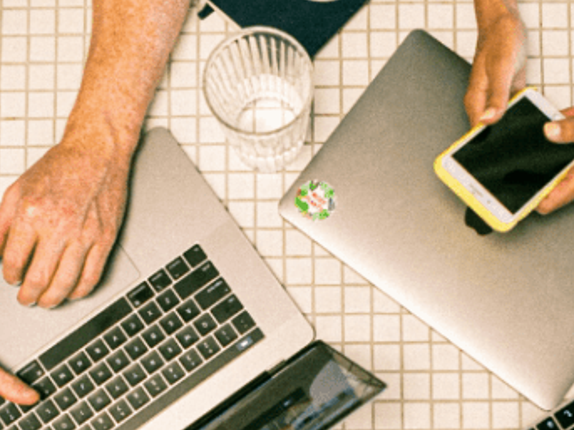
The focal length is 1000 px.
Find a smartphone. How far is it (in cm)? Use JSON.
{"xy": [509, 163], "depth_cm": 84.1}
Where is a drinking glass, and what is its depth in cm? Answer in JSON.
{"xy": [261, 96], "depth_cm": 90.8}
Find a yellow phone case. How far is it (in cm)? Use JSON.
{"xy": [476, 203], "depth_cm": 83.5}
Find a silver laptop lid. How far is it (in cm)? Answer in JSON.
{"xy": [457, 266], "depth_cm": 86.8}
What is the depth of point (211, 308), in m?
0.867
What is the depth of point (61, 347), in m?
0.868
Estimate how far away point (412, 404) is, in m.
0.882
